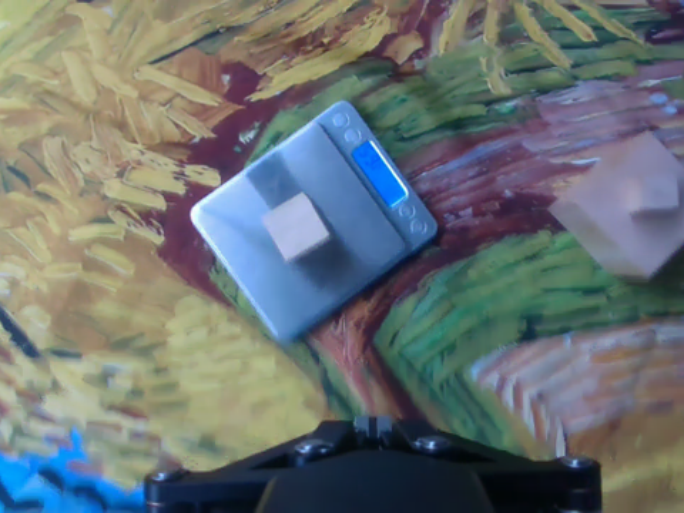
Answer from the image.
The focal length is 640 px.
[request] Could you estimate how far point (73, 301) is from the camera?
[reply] 431 mm
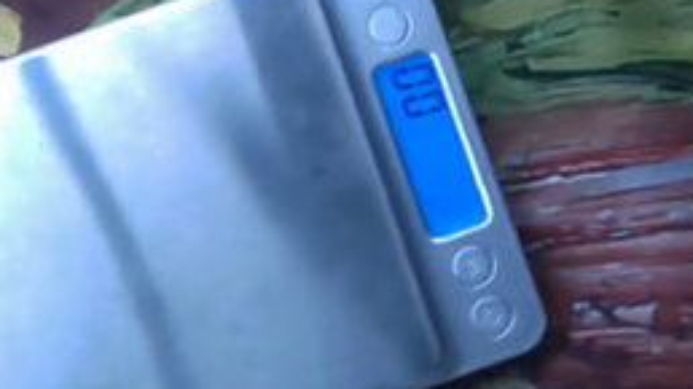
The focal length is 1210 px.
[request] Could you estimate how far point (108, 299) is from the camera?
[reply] 287 mm
